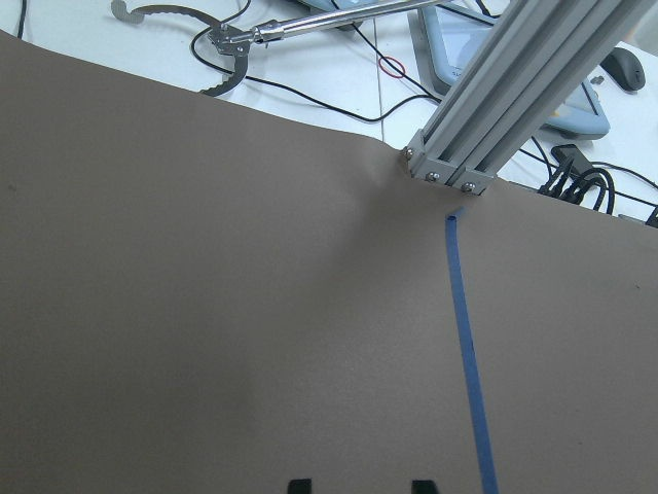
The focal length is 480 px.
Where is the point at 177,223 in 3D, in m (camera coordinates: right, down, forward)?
(-0.089, -0.015, 0.281)

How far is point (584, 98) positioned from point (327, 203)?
0.617 metres

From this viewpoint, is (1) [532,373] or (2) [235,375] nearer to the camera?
(2) [235,375]

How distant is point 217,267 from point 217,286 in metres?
0.013

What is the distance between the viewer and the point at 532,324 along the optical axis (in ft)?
1.106

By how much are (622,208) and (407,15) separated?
43.4cm

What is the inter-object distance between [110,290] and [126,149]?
98 mm

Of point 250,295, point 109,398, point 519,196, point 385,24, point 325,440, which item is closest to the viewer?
point 109,398

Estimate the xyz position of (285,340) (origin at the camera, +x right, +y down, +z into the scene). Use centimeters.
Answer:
(-2.4, 5.0, 26.4)

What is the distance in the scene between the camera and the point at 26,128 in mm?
279

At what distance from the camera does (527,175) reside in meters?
0.630

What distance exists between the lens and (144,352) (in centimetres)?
23.5

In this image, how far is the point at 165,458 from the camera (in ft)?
0.697

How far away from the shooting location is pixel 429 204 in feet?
1.199

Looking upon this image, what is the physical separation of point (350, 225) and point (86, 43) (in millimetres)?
355

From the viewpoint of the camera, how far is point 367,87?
24.19 inches

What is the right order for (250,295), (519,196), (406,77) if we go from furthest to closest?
(406,77) > (519,196) > (250,295)

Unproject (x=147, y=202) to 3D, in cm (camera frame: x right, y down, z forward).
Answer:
(-10.7, -2.8, 28.1)

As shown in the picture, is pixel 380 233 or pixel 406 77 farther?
pixel 406 77

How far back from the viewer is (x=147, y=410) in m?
0.221

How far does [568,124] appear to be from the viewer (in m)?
0.688

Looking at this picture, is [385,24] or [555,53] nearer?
[555,53]

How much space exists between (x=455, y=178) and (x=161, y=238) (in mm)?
224
